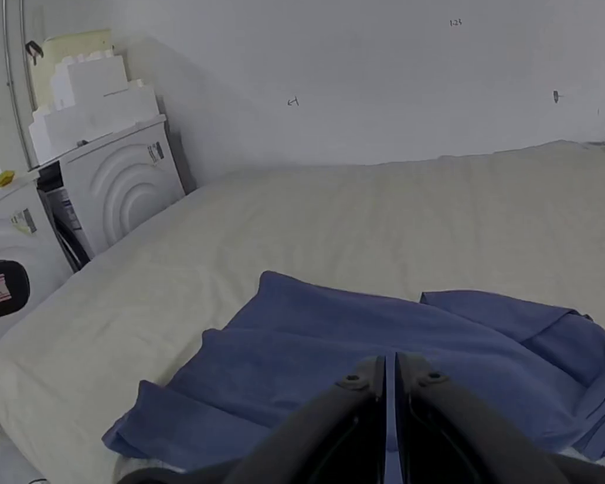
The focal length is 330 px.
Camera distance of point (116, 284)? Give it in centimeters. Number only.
77.4
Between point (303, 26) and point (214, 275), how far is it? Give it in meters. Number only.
0.946
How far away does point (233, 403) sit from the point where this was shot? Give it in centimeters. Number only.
39.3
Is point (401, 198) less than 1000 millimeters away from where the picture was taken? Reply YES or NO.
YES
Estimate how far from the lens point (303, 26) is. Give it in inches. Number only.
42.2
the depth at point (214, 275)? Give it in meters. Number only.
0.690
